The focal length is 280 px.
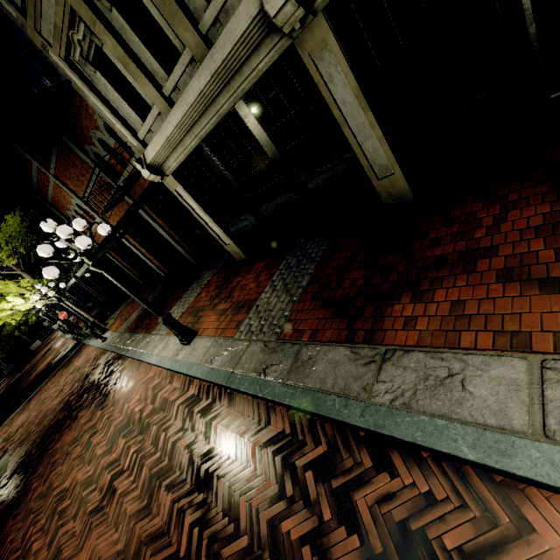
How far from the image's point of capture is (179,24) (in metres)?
4.35

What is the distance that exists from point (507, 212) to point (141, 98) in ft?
23.1

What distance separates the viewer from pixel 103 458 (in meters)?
5.61

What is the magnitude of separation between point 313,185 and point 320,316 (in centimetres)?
286

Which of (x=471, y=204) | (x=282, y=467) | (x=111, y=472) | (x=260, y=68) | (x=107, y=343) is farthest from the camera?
(x=107, y=343)

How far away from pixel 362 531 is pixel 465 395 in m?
1.35

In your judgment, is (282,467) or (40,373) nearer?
(282,467)

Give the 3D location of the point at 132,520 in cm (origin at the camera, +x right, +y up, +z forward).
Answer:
(-204, -332, 387)

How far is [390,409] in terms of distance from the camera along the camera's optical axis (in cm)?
257

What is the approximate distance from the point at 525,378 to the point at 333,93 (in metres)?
4.23

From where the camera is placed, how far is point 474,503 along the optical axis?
1.92m

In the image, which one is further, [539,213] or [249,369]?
[249,369]

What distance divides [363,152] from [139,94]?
4960 mm

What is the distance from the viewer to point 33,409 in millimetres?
13016

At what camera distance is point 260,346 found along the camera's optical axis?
4629 mm

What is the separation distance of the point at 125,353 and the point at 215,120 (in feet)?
25.7

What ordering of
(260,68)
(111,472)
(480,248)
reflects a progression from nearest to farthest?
(480,248)
(260,68)
(111,472)

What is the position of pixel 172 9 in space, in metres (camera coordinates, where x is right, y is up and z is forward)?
(-1.62, 4.10, 4.24)

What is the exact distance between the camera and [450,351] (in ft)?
8.56

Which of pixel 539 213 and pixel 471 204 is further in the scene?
pixel 471 204

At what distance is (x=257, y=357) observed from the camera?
4465 millimetres

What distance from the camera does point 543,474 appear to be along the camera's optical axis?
5.61 ft

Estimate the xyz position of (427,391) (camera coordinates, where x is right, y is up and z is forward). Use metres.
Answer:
(1.31, -0.99, 2.48)
